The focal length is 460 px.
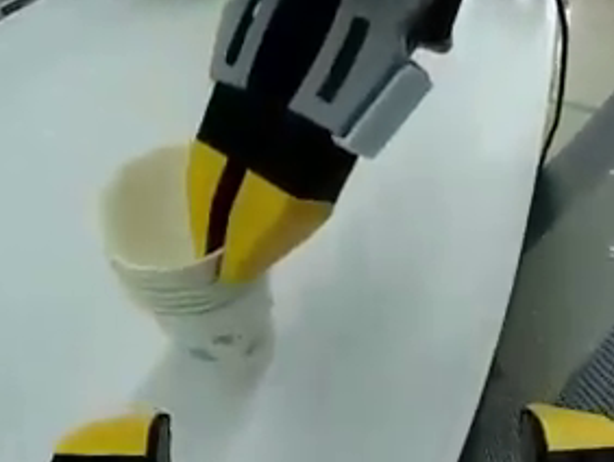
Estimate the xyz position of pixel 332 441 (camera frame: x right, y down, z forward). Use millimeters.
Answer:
(11, 108, 220)

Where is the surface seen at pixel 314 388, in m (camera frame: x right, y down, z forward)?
(0.003, 0.086, 0.240)

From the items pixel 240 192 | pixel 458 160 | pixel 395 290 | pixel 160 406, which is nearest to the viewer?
pixel 240 192

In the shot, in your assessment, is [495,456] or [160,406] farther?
[160,406]

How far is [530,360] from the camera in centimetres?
25.8

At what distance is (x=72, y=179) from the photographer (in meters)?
0.387

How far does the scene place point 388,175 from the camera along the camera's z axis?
1.155ft

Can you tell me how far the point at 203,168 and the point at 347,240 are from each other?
0.163 metres

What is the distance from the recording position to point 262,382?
246 millimetres

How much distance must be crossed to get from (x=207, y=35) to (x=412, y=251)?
1.476ft

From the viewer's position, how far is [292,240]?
155mm

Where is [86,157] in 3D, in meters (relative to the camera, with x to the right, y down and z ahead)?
(-0.217, -0.067, 0.410)

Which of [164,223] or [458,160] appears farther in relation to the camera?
[458,160]

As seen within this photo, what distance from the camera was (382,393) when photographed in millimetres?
235

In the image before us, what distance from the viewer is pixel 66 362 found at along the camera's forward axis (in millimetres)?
259

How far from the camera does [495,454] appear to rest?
0.694ft

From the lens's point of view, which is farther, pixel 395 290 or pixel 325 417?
pixel 395 290

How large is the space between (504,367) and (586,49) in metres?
2.640

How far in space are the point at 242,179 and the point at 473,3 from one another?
2.048ft

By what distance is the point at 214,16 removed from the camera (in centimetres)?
63.5

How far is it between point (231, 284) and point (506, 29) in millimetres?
550

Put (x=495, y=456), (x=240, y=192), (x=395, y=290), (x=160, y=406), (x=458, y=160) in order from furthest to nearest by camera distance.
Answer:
(x=458, y=160) → (x=395, y=290) → (x=160, y=406) → (x=495, y=456) → (x=240, y=192)

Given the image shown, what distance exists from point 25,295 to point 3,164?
20.8cm
